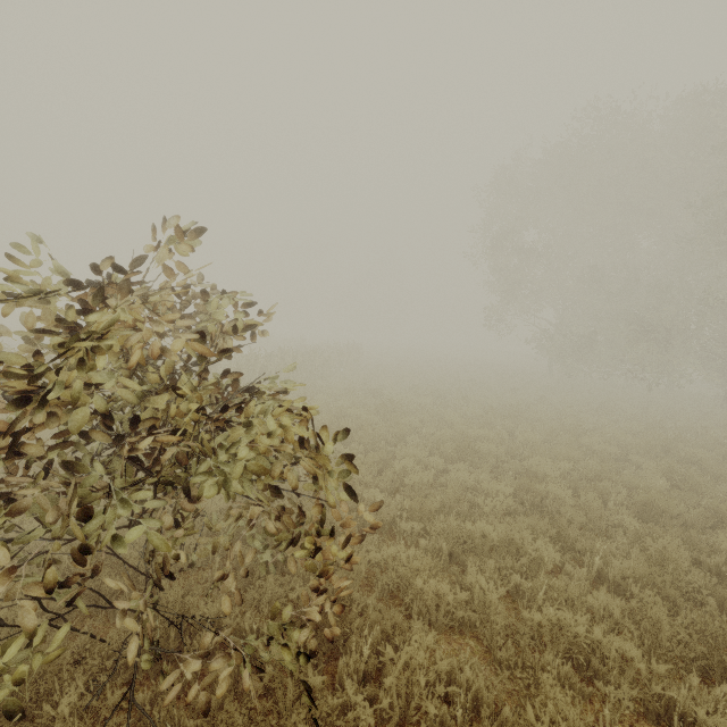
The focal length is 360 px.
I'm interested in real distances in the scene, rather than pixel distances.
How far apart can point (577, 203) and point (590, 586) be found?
25242 mm

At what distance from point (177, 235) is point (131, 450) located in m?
1.86

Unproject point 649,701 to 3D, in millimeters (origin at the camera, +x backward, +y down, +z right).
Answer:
(-3416, 3176, 2685)

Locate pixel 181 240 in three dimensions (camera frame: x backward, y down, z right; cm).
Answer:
(-305, -103, -153)

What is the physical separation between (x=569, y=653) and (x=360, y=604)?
223 cm

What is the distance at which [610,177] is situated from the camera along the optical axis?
22.4 meters

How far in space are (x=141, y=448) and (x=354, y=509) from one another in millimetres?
4628

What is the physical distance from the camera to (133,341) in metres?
2.32

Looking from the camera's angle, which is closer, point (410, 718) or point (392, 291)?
point (410, 718)

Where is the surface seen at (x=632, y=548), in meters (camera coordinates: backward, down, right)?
(-5.80, 2.95, 4.29)

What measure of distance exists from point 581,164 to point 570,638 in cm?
2711

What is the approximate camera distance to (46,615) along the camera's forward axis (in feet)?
11.9

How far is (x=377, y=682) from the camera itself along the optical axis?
3490mm

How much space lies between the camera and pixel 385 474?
7.68 metres

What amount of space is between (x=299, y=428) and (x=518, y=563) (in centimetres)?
401

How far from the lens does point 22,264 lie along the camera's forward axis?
259cm

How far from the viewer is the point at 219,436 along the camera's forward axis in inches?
110

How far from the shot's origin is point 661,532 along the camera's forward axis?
18.1ft

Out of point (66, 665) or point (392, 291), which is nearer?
point (66, 665)

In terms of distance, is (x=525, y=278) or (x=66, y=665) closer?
(x=66, y=665)

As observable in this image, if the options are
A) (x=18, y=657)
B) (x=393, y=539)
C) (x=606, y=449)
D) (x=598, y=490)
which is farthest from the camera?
(x=606, y=449)

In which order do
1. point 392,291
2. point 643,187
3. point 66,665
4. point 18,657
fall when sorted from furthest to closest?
point 392,291 → point 643,187 → point 66,665 → point 18,657
